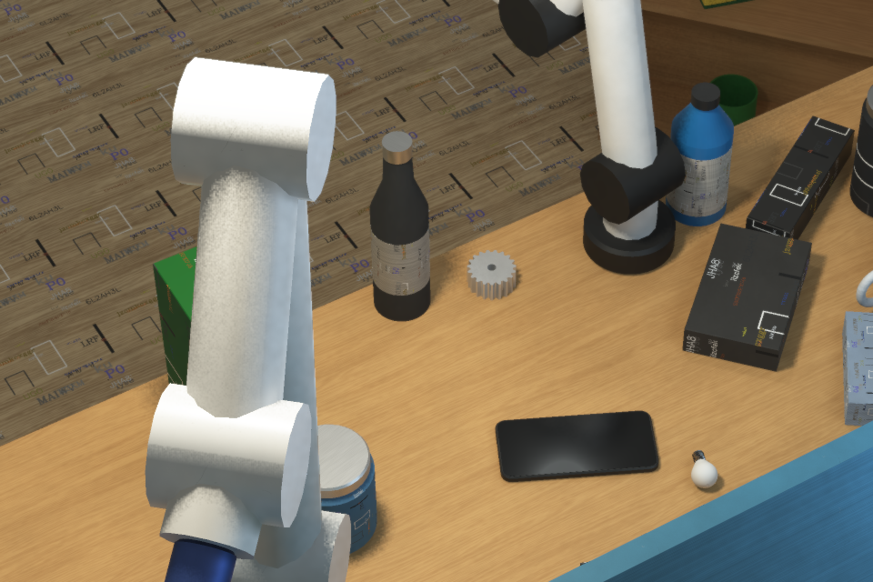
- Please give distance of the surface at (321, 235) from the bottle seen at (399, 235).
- 146 centimeters
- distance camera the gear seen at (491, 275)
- 265 centimeters
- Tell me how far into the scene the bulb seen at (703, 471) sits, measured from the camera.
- 246 centimeters
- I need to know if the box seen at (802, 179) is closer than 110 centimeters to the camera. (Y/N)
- N
